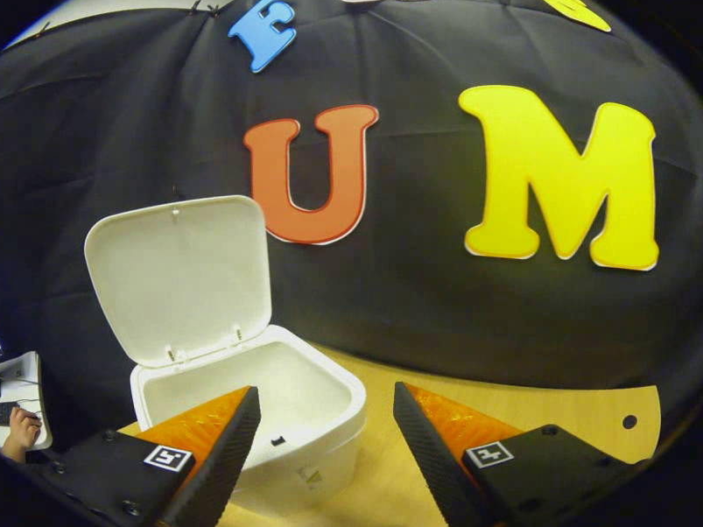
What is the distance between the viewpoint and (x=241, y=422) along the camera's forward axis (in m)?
0.102

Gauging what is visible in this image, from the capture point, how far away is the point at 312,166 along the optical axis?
0.529m

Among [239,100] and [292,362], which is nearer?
[292,362]

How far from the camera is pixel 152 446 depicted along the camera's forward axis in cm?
5.8

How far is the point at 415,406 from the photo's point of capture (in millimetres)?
117

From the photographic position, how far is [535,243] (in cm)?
36.5

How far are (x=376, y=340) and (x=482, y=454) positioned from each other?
521 millimetres

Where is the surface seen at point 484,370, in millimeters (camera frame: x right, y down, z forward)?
(278, 246, 490)

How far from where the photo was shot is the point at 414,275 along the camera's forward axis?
485mm

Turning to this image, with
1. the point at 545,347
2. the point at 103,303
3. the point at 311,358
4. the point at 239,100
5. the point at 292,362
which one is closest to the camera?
the point at 103,303

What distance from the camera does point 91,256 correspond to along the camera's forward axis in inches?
6.73

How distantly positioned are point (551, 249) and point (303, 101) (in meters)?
0.564

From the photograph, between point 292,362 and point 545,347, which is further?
point 545,347

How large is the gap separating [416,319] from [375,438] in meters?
0.264

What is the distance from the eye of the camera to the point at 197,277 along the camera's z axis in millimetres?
267

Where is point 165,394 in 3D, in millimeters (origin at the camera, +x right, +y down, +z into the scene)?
(-212, 175, 239)

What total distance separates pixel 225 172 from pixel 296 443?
0.655m

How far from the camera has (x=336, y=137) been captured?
490mm

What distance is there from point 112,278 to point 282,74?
598mm

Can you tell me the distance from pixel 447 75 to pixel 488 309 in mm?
456

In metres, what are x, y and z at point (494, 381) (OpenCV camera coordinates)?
(0.310, 0.281, 0.493)

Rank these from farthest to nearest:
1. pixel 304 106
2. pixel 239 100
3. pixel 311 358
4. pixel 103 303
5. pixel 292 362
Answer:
pixel 239 100, pixel 304 106, pixel 292 362, pixel 311 358, pixel 103 303

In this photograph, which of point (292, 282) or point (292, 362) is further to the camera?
point (292, 282)
